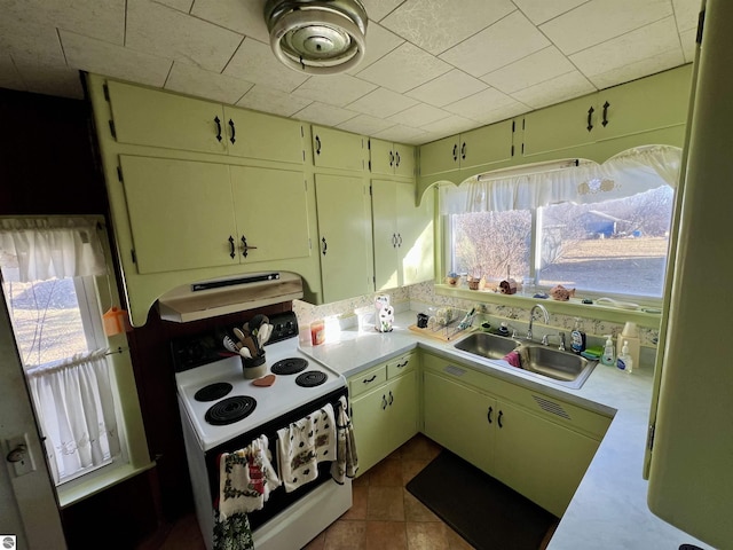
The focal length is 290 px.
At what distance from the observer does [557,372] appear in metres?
2.02

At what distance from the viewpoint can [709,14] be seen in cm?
41

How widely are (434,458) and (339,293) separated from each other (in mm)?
1466

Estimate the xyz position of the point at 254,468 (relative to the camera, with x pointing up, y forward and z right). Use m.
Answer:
(-0.87, 1.32, -0.50)

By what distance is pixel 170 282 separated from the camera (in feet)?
4.83

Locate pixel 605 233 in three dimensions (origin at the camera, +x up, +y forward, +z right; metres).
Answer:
(0.28, 1.97, 1.61)

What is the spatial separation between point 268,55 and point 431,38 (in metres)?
0.63

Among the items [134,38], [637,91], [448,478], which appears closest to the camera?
[134,38]

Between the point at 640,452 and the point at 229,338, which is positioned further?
the point at 229,338

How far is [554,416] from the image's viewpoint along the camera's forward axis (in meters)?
1.64

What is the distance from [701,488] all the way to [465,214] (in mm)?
2438

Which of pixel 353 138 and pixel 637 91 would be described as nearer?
pixel 637 91

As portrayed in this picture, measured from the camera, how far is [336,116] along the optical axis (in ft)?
5.95

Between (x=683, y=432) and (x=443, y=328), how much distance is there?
205 cm

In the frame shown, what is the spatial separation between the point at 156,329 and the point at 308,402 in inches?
39.3

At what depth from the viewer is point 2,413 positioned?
3.50ft

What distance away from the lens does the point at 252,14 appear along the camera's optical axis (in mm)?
931

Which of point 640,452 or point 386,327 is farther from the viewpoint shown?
point 386,327

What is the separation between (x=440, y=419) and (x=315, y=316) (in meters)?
1.27

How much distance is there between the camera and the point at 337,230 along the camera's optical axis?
2.11 m

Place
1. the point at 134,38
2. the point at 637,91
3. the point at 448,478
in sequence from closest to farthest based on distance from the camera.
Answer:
1. the point at 134,38
2. the point at 637,91
3. the point at 448,478

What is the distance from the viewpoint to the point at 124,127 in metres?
1.30

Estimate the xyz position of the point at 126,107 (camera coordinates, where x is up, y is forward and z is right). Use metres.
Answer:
(0.75, 1.30, -1.07)
